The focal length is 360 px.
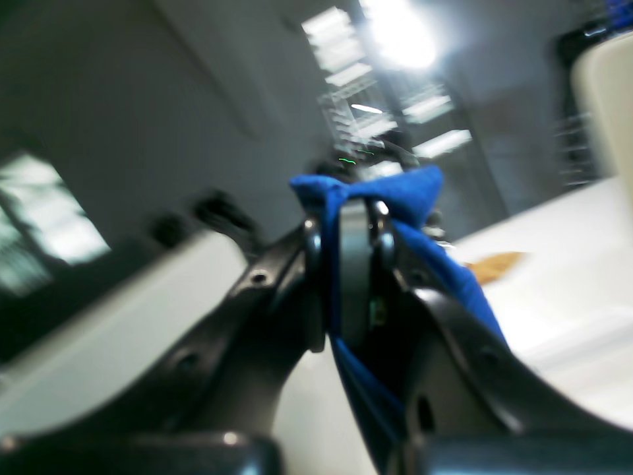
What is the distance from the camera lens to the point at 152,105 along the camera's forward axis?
2.634 m

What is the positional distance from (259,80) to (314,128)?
1.646ft

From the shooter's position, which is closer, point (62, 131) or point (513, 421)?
point (513, 421)

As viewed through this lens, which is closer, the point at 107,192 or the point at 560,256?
the point at 560,256

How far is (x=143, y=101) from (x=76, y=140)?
0.585 metres

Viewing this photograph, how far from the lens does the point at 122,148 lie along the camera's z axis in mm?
2699

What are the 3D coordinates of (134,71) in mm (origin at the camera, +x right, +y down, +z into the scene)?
(-1264, -1162, 2611)

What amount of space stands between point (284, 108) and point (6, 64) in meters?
2.000

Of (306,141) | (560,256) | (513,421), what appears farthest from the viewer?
(306,141)

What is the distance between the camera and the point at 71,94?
105.57 inches

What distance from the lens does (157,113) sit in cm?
263.7

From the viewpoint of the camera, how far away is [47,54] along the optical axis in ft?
8.679

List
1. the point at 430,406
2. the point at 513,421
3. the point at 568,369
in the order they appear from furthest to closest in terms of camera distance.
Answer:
1. the point at 568,369
2. the point at 430,406
3. the point at 513,421

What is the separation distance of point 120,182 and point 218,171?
28.84 inches

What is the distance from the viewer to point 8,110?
107.93 inches

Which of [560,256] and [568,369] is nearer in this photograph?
[568,369]

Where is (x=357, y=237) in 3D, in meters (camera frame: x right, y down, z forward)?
(0.011, 0.000, 0.096)

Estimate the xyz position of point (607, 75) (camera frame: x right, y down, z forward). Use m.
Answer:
(0.544, -0.304, 0.627)

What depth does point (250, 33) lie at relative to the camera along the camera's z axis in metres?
2.502

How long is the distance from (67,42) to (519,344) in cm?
328.1

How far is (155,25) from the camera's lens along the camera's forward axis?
2.549 metres

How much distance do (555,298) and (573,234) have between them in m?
0.297

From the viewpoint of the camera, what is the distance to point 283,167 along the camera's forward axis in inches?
102.62
